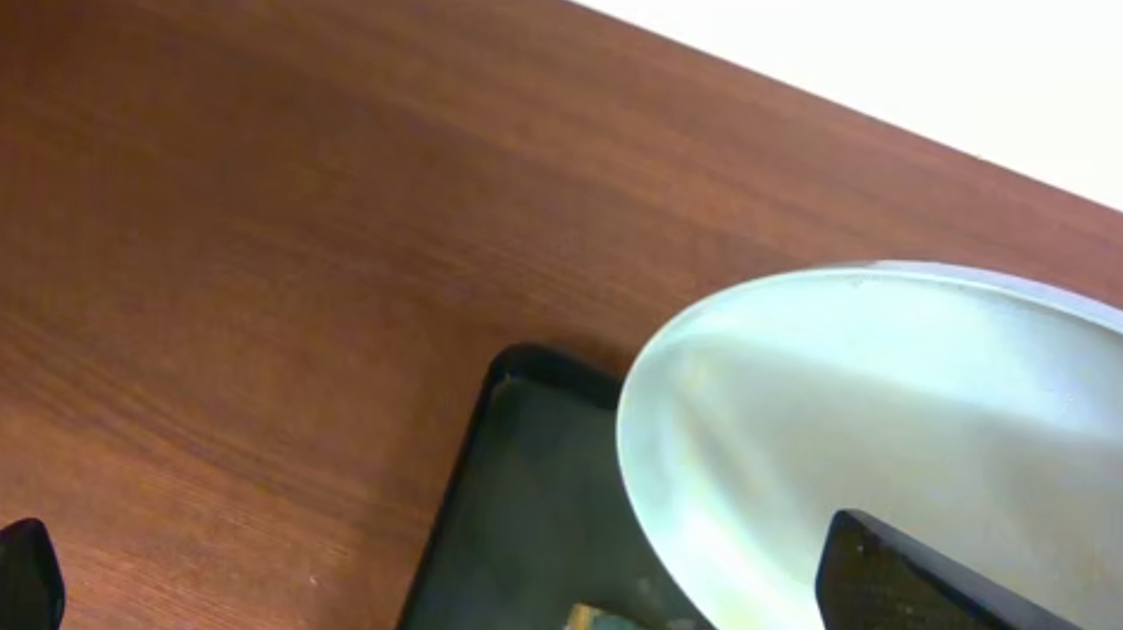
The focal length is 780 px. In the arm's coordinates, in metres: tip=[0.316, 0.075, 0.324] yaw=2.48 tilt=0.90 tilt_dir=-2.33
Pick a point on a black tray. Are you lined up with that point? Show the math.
Black tray: pixel (535, 545)
Going straight down, the gripper lands at: (362, 626)
Error right in the image ~ 0.092 m
Error up in the image ~ 0.041 m
Image right, in the arm's axes = (cos(yaw), sin(yaw)) = (cos(2.48), sin(2.48)) = (-0.789, 0.614)
Image up, in the arm's axes = (-sin(yaw), cos(yaw)) = (-0.614, -0.789)
Move = error right * image right + error up * image up = 0.092 * (-0.789, 0.614) + 0.041 * (-0.614, -0.789) = (-0.098, 0.024) m
New position = tip + move = (0.316, 0.075) + (-0.098, 0.024) = (0.218, 0.099) m
Distance to move = sqrt((-0.098)**2 + 0.024**2) = 0.101 m
Lined up (within 0.02 m)? 0.101 >= 0.02, so no
